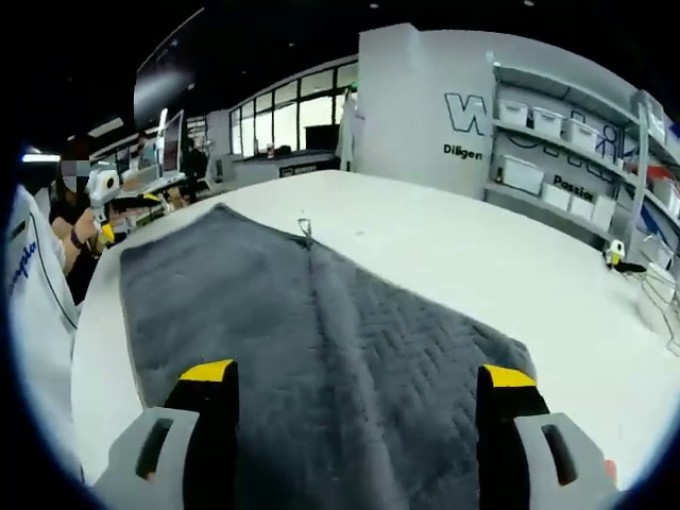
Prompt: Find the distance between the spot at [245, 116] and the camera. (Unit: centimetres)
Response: Somewhere near 477.1 centimetres.

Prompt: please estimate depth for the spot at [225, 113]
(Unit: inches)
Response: Around 189.2 inches.

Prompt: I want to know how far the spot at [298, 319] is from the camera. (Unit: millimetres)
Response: Close to 227 millimetres.

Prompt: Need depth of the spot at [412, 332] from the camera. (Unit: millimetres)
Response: Around 220 millimetres.

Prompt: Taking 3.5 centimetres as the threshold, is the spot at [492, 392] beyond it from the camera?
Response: Yes.

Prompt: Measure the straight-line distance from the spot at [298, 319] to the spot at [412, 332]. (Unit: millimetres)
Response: I get 120 millimetres.

